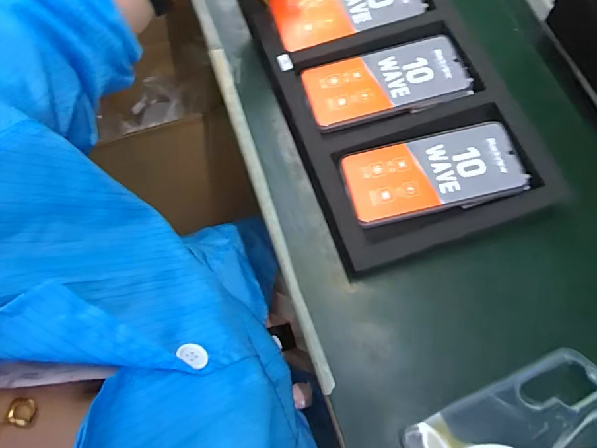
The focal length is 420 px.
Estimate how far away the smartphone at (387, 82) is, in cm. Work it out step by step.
Edge pixels: (309, 103), (463, 64)
True span across the view ≈ 16.8 cm
Span in the image = √((463 - 309)² + (103 - 64)²) = 159 px
Distance from the camera = focal length × true span / span in the image = 420 × 16.8 / 159 = 44.4 cm
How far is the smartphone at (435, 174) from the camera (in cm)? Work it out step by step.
Edge pixels: (347, 193), (517, 153)
True span across the view ≈ 17.0 cm
Span in the image = √((517 - 347)² + (193 - 153)²) = 175 px
Distance from the camera = focal length × true span / span in the image = 420 × 17.0 / 175 = 40.8 cm
